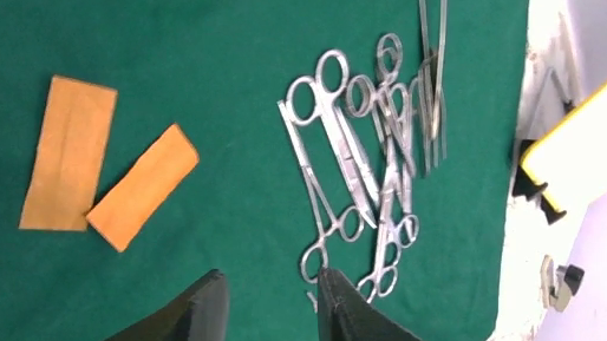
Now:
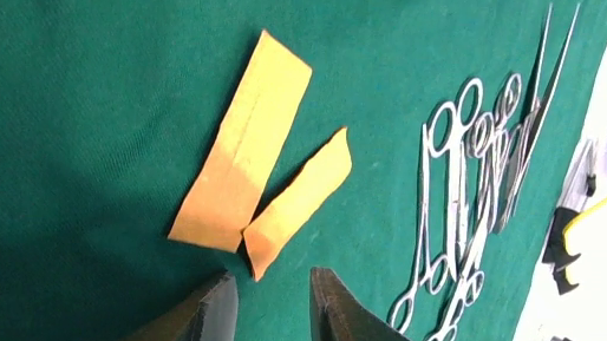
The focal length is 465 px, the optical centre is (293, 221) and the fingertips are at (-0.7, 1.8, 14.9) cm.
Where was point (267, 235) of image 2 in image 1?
[118, 215]
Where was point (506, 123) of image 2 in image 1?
[395, 79]
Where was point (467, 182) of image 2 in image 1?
[357, 139]
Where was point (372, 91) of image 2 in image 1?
[198, 89]
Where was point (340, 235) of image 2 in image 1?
[208, 207]
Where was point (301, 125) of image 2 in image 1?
[123, 131]
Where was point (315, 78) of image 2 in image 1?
[124, 95]
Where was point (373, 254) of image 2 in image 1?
[255, 217]
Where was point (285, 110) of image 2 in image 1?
[98, 125]
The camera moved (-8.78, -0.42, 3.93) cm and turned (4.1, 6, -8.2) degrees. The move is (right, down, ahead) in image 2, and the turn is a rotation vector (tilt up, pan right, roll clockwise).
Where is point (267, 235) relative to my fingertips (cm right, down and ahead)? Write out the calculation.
Same point in image 1: (118, 215)
Lens distortion: small
With the camera's turn undone = (118, 215) rotated by (-4.1, -6, 8.2) degrees = (61, 219)
Disparity in x = 61 - 267 = -206 px
Pixels from centre = 61 - 293 = -232 px
Depth = (focal length * move right - pixels from centre * move ahead) / disparity = (465 * (-8.78) - (-232) * 3.93) / (-206) = (-4082.7 - (-911.76)) / (-206) = -3170.94 / (-206) = 15.4 cm
Right of the camera = (x - centre x) * depth / focal length = (267 - 293) * 15.4 / 465 = -0.9 cm
Down from the camera = (y - centre y) * depth / focal length = (235 - 221) * 15.4 / 465 = 0.5 cm
From the fingertips = (right, down, depth) - fingertips = (-0.9, 0.5, 15.4) - (-0.7, 1.8, 14.9) = (-0.2, -1.3, 0.5) cm
Would closing now pinch that exact spot? maybe
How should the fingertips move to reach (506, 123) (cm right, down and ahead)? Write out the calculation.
Same point in image 1: (395, 79)
Lens distortion: small
With the camera's turn undone = (395, 79) rotated by (-4.1, -6, 8.2) degrees = (360, 129)
Disparity in x = 360 - 506 = -146 px
Pixels from centre = 360 - 293 = 67 px
Depth = (focal length * move right - pixels from centre * move ahead) / disparity = (465 * (-8.78) - 67 * 3.93) / (-146) = (-4082.7 - 263.31) / (-146) = -4346.01 / (-146) = 29.8 cm
Right of the camera = (x - centre x) * depth / focal length = (506 - 293) * 29.8 / 465 = 13.7 cm
Down from the camera = (y - centre y) * depth / focal length = (123 - 221) * 29.8 / 465 = -6.3 cm
From the fingertips = (right, down, depth) - fingertips = (13.7, -6.3, 29.8) - (-0.7, 1.8, 14.9) = (14.4, -8.1, 14.9) cm
Would closing now pinch that exact spot? no
